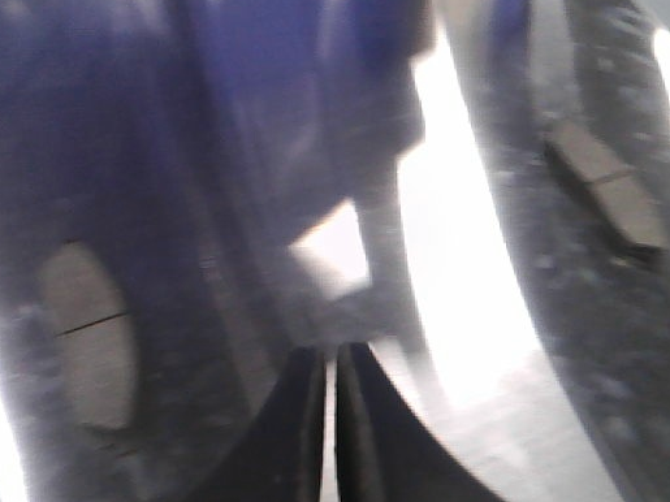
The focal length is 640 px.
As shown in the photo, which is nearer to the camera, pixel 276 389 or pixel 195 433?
pixel 276 389

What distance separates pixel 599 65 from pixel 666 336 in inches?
8.39

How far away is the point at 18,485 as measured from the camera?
11.15 inches

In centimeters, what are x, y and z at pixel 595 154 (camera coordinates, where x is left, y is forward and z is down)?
(-16.2, 40.3, -6.1)

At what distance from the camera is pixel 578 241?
384 mm

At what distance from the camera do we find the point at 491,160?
40.9 centimetres

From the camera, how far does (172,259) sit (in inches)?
13.66

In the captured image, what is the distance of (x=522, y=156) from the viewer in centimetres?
41.3

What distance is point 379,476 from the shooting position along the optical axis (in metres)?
0.076

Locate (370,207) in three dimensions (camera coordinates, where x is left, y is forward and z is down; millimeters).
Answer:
(-21, 379, -26)

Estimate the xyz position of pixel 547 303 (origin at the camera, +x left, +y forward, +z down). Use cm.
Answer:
(-11.7, 35.9, 2.9)

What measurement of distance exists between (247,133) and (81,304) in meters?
0.147

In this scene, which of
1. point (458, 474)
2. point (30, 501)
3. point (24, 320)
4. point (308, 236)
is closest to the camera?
point (458, 474)

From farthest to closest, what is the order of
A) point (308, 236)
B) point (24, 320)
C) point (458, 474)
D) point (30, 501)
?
1. point (308, 236)
2. point (24, 320)
3. point (30, 501)
4. point (458, 474)

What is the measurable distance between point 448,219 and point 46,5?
31.0 centimetres

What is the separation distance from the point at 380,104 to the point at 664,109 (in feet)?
0.665

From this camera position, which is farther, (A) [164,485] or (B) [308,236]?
(B) [308,236]

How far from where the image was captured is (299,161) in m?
0.391

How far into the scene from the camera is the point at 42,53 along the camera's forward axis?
0.415 m

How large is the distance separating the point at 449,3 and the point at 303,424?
18.20 inches

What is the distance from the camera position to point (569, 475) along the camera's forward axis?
0.315m

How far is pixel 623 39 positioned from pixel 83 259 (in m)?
0.418

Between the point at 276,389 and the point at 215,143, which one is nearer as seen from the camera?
the point at 276,389
